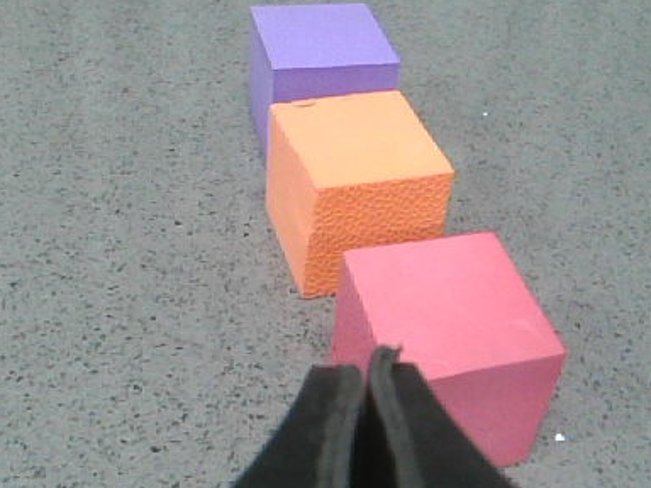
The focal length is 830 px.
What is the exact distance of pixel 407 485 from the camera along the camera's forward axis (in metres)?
0.084

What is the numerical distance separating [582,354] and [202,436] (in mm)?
155

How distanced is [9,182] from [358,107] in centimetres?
16.8

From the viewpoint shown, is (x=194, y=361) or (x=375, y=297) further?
(x=194, y=361)

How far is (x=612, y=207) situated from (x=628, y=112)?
96 mm

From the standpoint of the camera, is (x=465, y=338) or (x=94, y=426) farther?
(x=94, y=426)

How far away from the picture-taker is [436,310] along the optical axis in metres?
0.268

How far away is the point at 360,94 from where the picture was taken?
1.282ft

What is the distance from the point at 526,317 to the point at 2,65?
337 mm

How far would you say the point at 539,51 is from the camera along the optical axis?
20.63 inches

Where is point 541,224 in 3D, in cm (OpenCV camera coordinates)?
(10.4, -0.9, 39.7)

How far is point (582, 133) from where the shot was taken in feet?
1.502

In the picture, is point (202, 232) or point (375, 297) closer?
point (375, 297)

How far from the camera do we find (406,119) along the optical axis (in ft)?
1.140

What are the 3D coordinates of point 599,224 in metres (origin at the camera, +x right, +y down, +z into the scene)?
(0.133, -0.009, 0.400)

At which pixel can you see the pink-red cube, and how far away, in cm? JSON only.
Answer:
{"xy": [455, 332], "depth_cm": 26.1}

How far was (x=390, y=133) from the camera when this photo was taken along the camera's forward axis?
339mm

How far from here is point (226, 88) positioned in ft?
1.528
